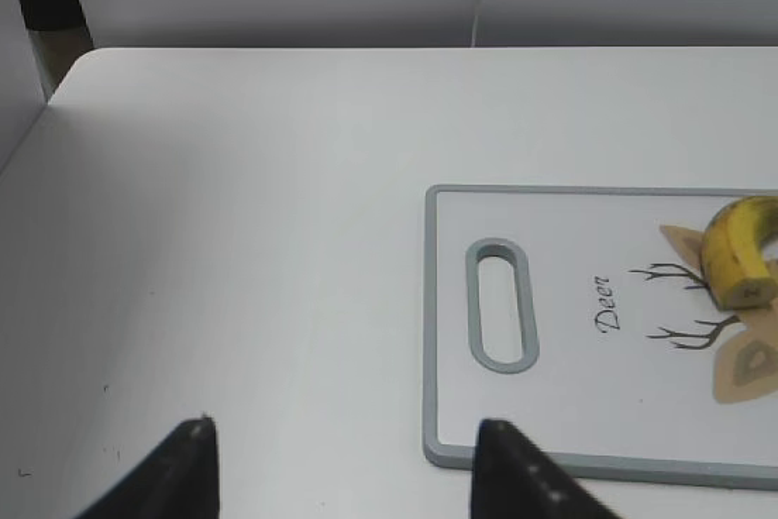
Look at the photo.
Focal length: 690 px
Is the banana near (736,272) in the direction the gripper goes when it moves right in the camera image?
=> yes
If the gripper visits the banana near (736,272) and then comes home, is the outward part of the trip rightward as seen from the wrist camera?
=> yes
